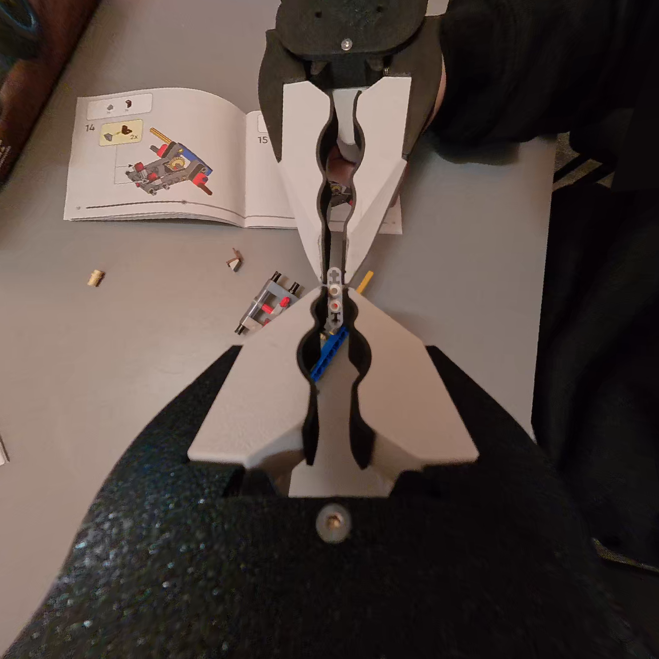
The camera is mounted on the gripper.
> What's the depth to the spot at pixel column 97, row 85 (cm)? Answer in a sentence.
The spot at pixel column 97, row 85 sits 23.6 cm from the camera.
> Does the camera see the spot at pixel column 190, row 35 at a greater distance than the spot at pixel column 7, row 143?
yes
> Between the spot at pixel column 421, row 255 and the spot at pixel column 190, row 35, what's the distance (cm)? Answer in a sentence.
Going straight from the spot at pixel column 421, row 255 to the spot at pixel column 190, row 35 covers 27.9 cm.
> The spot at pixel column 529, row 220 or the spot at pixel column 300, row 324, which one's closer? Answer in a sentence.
Between the spot at pixel column 300, row 324 and the spot at pixel column 529, row 220, the one that comes first in depth is the spot at pixel column 300, row 324.
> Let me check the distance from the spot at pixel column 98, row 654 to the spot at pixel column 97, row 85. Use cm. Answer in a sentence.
The actual distance between the spot at pixel column 98, row 654 and the spot at pixel column 97, row 85 is close to 34.8 cm.
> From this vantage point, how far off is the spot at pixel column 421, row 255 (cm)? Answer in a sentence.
The spot at pixel column 421, row 255 lies at roughly 25.9 cm from the camera.
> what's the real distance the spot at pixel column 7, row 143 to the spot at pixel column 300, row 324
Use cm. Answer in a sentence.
The vector from the spot at pixel column 7, row 143 to the spot at pixel column 300, row 324 has a length of 27.6 cm.
